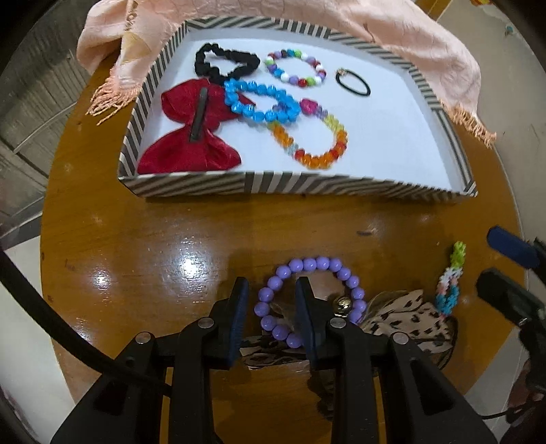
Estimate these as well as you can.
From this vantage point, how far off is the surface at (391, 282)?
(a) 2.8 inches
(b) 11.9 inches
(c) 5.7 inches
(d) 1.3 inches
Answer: c
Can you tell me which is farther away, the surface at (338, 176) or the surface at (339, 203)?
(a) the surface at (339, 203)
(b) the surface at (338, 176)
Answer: a
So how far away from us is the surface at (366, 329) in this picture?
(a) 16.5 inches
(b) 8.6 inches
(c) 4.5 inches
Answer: c
